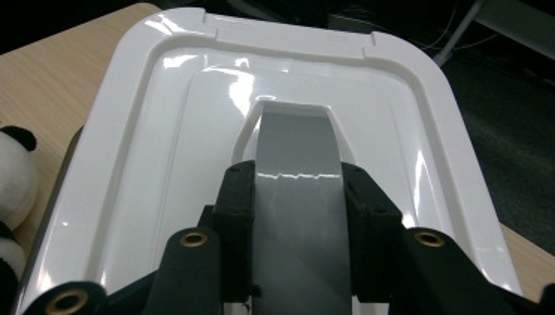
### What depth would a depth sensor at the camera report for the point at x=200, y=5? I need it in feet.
5.6 feet

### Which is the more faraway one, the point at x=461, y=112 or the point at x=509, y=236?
The point at x=461, y=112

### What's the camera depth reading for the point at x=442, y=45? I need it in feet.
6.1 feet

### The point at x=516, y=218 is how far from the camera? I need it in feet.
4.2 feet

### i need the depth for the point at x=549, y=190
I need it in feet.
4.6 feet

